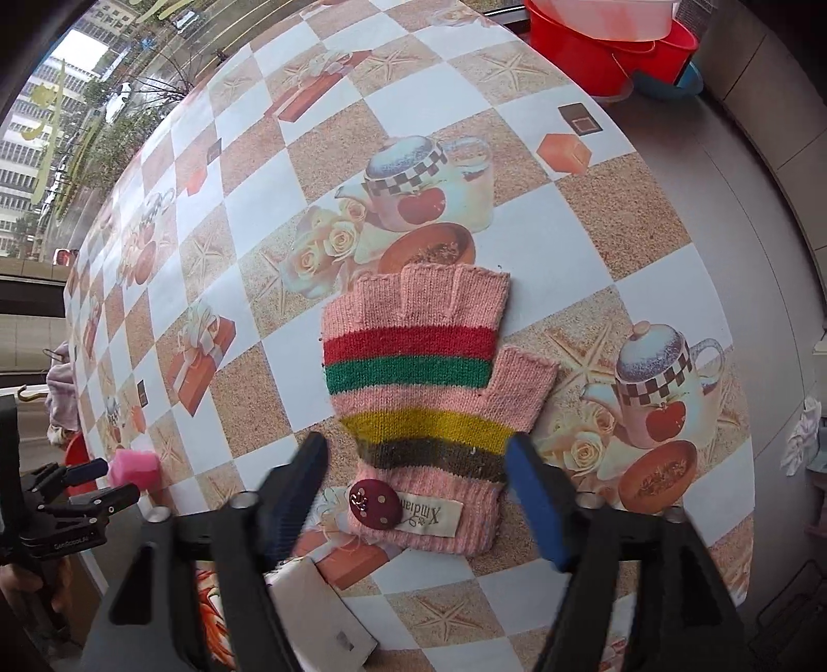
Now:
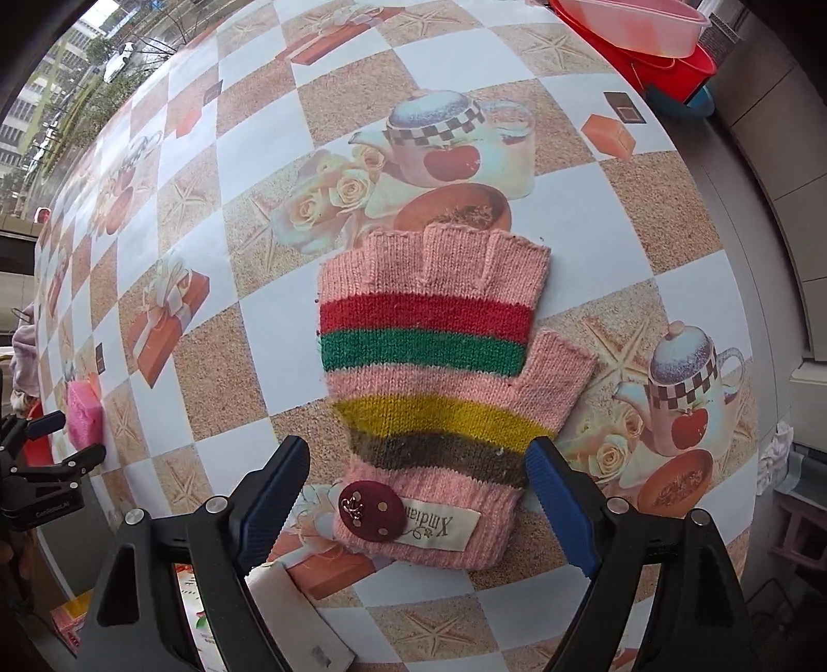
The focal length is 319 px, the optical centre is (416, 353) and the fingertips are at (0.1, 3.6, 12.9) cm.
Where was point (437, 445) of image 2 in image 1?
[424, 448]
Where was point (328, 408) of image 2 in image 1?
[338, 423]
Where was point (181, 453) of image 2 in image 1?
[221, 470]
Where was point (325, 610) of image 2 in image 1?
[349, 599]
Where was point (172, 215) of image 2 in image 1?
[195, 268]
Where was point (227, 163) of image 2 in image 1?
[236, 221]
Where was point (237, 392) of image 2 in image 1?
[266, 415]
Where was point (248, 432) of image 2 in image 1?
[277, 448]
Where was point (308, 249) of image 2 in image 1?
[312, 295]
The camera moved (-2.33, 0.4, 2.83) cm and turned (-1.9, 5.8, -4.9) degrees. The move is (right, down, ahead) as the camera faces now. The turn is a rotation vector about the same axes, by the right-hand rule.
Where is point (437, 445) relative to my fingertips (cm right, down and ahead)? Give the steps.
Match in image 1: (424, 448)
Lens distortion: small
Corrected for the turn = (424, 448) rotated by (1.9, -5.8, 4.9) degrees = (384, 436)
Parallax in x = 384 − 437 = -53 px
Pixels from centre = 384 − 416 = -32 px
Depth = (focal length × move right − pixels from centre × move ahead) / parallax = (319 × (-2.33) − (-32) × 2.83) / (-53) = (-743.27 − (-90.56)) / (-53) = -652.71 / (-53) = 12.3 cm
Right of the camera ≈ 0.8 cm
Down from the camera ≈ 3.7 cm
From the fingertips = (right, down, depth) − fingertips = (0.8, 3.7, 12.3) − (0.1, 3.6, 12.9) = (0.7, 0.1, -0.6) cm
Between the fingers? yes
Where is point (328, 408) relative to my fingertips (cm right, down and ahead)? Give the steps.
Match in image 1: (338, 423)
Lens distortion: small
Corrected for the turn = (338, 423) rotated by (1.9, -5.8, 4.9) degrees = (298, 406)
Parallax in x = 298 − 328 = -30 px
Pixels from centre = 298 − 416 = -118 px
Depth = (focal length × move right − pixels from centre × move ahead) / parallax = (319 × (-2.33) − (-118) × 2.83) / (-30) = (-743.27 − (-333.94)) / (-30) = -409.33 / (-30) = 13.6 cm
Right of the camera ≈ -3.9 cm
Down from the camera ≈ 2.4 cm
From the fingertips = (right, down, depth) − fingertips = (-3.9, 2.4, 13.6) − (0.1, 3.6, 12.9) = (-4.0, -1.2, 0.7) cm
Between the fingers? maybe
